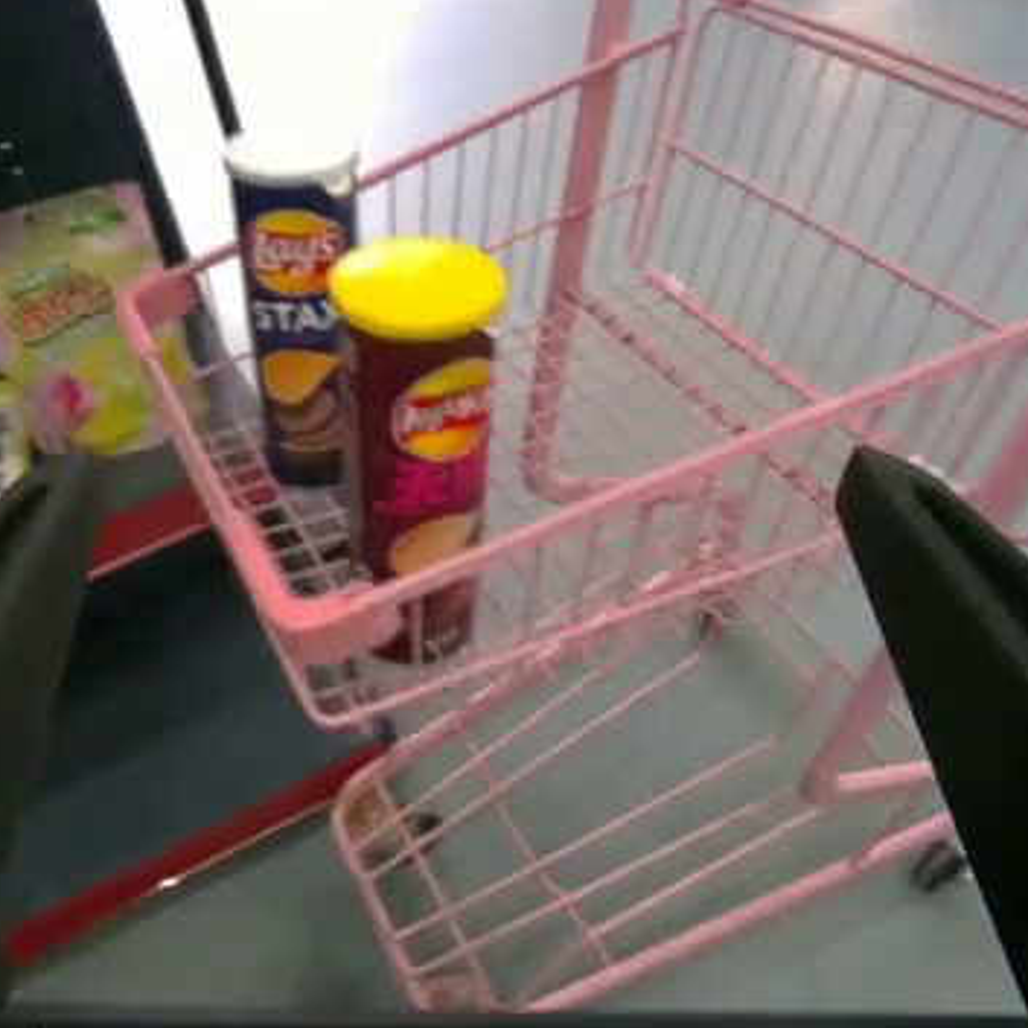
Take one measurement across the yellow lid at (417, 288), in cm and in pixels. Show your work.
True size ≈ 6.6 cm
Edge pixels: (330, 288), (505, 288)
Size in pixels = 505 − 330 = 175 px
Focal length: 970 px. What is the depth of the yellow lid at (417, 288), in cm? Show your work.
Depth = focal length × true size / size in pixels = 970 × 6.6 / 175 = 36.6 cm
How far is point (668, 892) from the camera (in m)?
0.97
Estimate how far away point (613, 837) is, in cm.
103.5
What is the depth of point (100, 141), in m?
0.86
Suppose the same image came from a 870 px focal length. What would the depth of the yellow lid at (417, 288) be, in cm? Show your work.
Depth = focal length × true size / size in pixels = 870 × 6.6 / 175 = 32.8 cm
